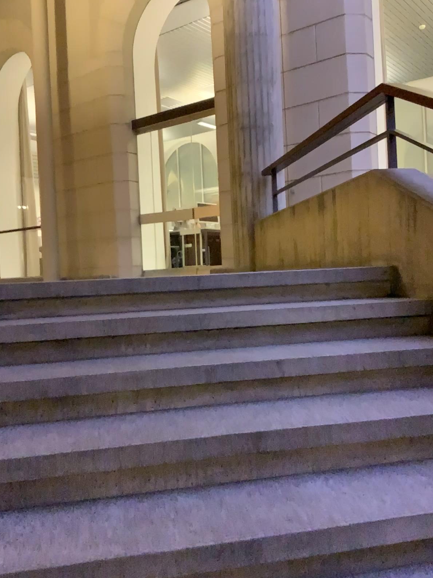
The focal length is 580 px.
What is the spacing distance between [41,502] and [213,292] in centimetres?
128

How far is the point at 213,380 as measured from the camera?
2058mm

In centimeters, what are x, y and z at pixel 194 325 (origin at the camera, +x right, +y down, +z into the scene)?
(-9, 15, 238)

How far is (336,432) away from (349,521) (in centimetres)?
38

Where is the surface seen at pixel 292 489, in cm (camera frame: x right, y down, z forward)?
(21, 55, 163)

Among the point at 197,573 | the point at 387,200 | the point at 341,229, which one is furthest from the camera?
the point at 341,229

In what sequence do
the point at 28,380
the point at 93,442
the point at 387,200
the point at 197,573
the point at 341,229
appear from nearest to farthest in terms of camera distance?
the point at 197,573, the point at 93,442, the point at 28,380, the point at 387,200, the point at 341,229

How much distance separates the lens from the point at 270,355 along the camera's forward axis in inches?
82.3

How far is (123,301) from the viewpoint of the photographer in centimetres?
256

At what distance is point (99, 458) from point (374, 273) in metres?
1.69

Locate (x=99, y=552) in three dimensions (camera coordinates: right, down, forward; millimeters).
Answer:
(-267, 598, 1351)

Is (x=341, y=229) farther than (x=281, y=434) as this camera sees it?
Yes

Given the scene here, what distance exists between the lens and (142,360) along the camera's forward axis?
211cm

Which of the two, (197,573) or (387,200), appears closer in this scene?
(197,573)

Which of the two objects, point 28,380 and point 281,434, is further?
point 28,380

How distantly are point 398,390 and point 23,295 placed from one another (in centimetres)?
161

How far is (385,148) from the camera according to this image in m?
3.04

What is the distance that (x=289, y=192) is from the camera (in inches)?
178

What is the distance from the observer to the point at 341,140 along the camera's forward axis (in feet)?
12.3

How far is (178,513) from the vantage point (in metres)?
1.51

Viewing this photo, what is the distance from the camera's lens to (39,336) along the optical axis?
7.60 ft

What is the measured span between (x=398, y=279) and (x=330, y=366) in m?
0.89

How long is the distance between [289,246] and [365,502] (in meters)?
3.01
